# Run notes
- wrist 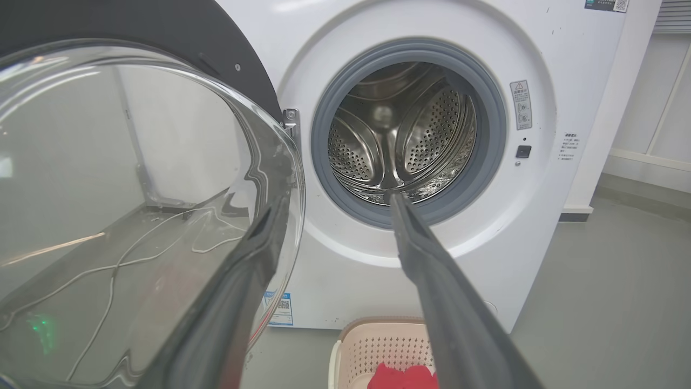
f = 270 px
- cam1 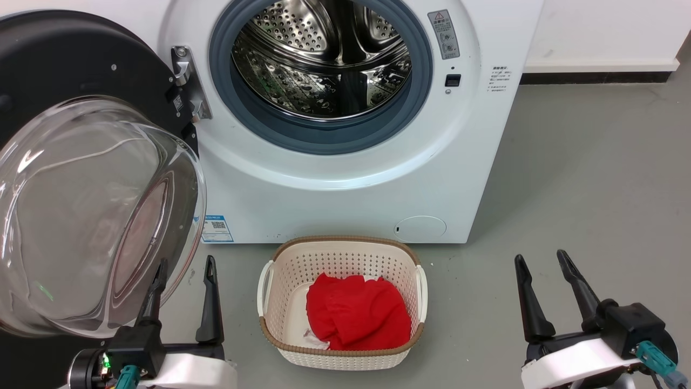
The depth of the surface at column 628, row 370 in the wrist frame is 0.568 m.
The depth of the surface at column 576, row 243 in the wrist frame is 1.023 m.
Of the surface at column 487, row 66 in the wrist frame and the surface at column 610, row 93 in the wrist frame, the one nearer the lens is the surface at column 487, row 66 in the wrist frame.
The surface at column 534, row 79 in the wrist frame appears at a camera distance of 0.418 m.
